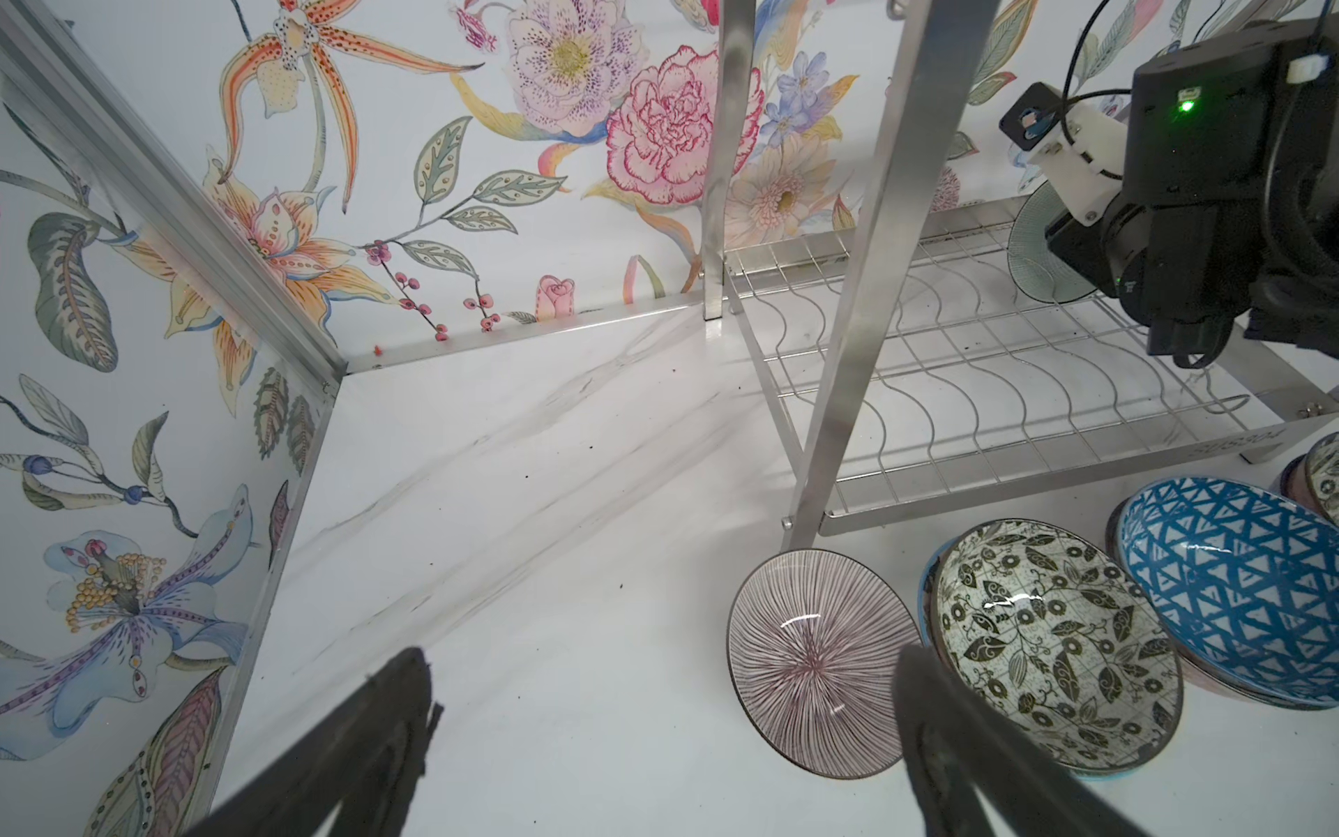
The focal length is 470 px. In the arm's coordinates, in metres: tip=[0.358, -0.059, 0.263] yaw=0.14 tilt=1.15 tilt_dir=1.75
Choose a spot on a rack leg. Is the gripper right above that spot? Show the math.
Rack leg: at (927, 59)
Spot straight below the gripper: (697, 773)
Error right in the picture ≈ 0.076 m
Error up in the picture ≈ 0.122 m
Picture right, in the arm's axes = (cos(yaw), sin(yaw)) = (cos(0.14), sin(0.14)) = (0.990, 0.140)
Picture up, in the arm's axes = (-sin(yaw), cos(yaw)) = (-0.140, 0.990)
Move = error right * picture right + error up * picture up = 0.076 * (0.990, 0.140) + 0.122 * (-0.140, 0.990) = (0.058, 0.131) m
New position = tip + move = (0.358, -0.059) + (0.058, 0.131) = (0.416, 0.072) m
Length of the move = sqrt(0.058^2 + 0.131^2) = 0.143 m
Lined up (within 0.02 m)? 0.143 >= 0.02, so no
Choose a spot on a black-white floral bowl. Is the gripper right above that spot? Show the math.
Black-white floral bowl: at (1048, 635)
Spot straight below the gripper: (697, 773)
Error right in the picture ≈ 0.228 m
Error up in the picture ≈ 0.062 m
Picture right, in the arm's axes = (cos(yaw), sin(yaw)) = (cos(0.14), sin(0.14)) = (0.990, 0.140)
Picture up, in the arm's axes = (-sin(yaw), cos(yaw)) = (-0.140, 0.990)
Move = error right * picture right + error up * picture up = 0.228 * (0.990, 0.140) + 0.062 * (-0.140, 0.990) = (0.217, 0.093) m
New position = tip + move = (0.358, -0.059) + (0.217, 0.093) = (0.575, 0.034) m
Length of the move = sqrt(0.217^2 + 0.093^2) = 0.236 m
Lined up (within 0.02 m)? 0.236 >= 0.02, so no
